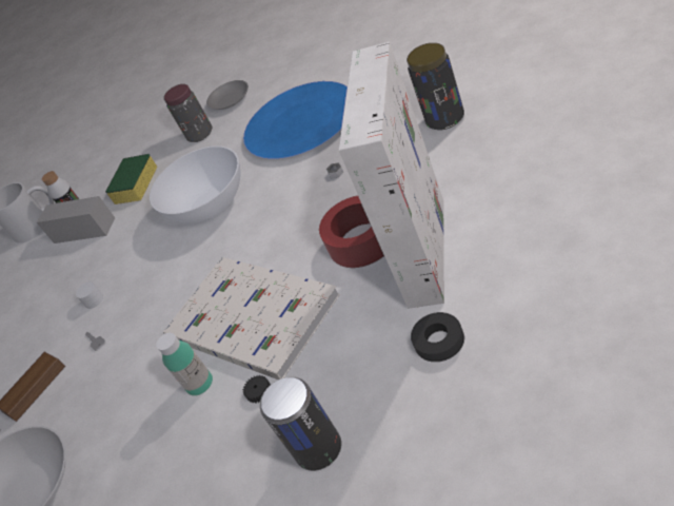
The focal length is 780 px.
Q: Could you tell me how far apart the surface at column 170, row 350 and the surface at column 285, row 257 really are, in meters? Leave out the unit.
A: 0.29
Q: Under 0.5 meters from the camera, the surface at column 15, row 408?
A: nope
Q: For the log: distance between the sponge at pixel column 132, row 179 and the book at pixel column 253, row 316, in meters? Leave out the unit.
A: 0.52
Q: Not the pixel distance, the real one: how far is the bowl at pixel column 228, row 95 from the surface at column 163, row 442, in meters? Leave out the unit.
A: 0.88
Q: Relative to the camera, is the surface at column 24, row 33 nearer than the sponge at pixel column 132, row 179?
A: nope
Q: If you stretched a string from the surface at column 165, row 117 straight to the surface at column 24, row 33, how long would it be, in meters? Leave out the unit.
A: 1.03
